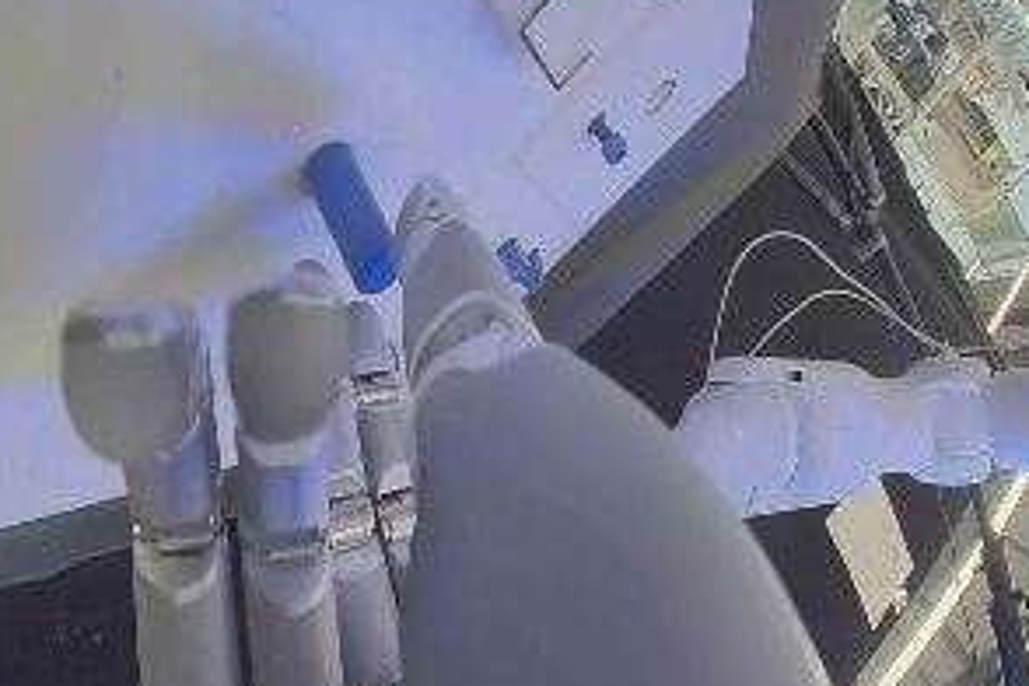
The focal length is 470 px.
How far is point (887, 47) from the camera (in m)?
2.308
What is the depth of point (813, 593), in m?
0.971
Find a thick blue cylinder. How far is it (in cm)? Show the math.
Location: (334, 176)
Edges: (320, 148), (385, 284)
Apparent size = sqrt((385 - 320)^2 + (284 - 148)^2) = 151 px
Physical size: about 4.4 cm
Distance from the camera = focal length * physical size / apparent size = 470 * 4.4 / 151 = 13.7 cm
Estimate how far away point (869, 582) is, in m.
0.958
